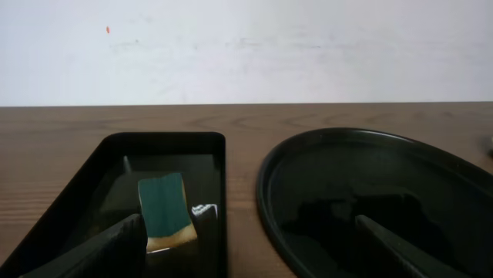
Robot, how far up or down in your own frame do you need to shift to line up with the sponge?
Answer: 140 millimetres down
In 3D, how far are the fingertips from the rectangular tray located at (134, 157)?
Answer: ~367 millimetres
Which way is the sponge from the gripper, left or right?
Answer: Left
With 80 millimetres more along my pointing direction, would I still be short of the sponge? Return a boolean.
Answer: True
